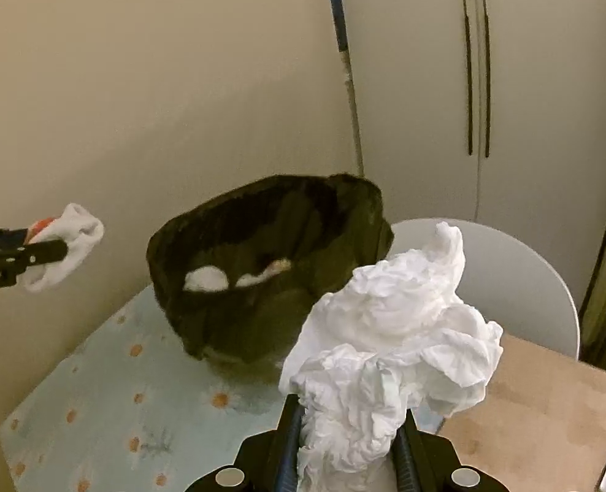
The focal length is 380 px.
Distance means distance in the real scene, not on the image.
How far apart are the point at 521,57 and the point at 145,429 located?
1305 mm

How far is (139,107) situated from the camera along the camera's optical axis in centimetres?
64.8

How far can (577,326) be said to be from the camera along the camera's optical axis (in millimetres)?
375

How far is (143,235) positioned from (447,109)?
1043mm

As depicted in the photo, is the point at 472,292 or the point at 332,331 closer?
the point at 332,331

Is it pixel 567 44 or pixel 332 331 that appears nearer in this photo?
pixel 332 331

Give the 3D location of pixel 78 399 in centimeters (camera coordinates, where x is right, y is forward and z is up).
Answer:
(-35.7, 47.7, -21.8)

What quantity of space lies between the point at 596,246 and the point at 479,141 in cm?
55.9

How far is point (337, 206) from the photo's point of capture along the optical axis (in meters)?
0.427

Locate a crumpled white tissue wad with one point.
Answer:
(391, 347)

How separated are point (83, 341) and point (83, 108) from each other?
0.424m

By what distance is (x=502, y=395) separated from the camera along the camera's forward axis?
338mm

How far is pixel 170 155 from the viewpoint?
2.380 ft

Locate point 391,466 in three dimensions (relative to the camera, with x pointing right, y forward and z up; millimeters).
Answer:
(24, 89, -60)

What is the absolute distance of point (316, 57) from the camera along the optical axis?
1.142 meters

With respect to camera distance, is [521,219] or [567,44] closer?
[567,44]

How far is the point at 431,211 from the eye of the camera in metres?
1.462

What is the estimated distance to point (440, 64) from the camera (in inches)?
44.05
